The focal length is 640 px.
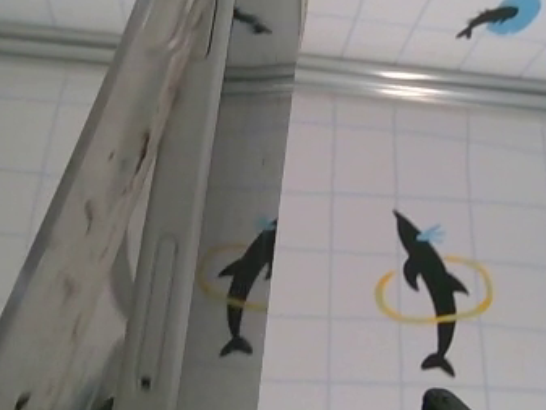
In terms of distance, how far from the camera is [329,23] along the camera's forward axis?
27.94 inches

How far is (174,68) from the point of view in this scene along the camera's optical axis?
0.077 meters

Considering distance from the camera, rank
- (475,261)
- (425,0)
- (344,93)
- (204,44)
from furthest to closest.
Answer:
(344,93) → (475,261) → (425,0) → (204,44)

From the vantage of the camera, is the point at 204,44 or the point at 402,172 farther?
the point at 402,172

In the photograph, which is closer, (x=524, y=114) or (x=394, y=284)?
(x=394, y=284)

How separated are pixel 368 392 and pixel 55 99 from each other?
478 millimetres

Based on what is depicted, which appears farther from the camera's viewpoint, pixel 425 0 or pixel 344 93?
pixel 344 93

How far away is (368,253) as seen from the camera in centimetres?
71.4

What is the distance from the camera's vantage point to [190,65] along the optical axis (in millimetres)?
78

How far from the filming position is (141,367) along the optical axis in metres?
0.071

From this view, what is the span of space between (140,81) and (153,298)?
0.085 feet

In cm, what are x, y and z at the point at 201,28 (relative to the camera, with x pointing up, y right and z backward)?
(2.2, -0.9, -7.8)

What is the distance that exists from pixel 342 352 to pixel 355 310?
0.048 meters

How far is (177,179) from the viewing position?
0.249 feet

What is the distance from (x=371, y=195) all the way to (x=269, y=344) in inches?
8.29

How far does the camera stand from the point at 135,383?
7.1cm

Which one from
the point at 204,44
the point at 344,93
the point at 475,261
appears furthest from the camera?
the point at 344,93

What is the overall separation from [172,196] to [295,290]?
620 millimetres

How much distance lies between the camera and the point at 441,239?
732mm

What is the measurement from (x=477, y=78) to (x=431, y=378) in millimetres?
366

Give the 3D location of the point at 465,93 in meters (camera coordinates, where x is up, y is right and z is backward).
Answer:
(0.137, 0.236, -0.778)

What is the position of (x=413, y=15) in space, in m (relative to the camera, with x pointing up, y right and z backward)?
(0.206, 0.153, -0.691)

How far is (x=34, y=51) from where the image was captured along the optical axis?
0.723 meters
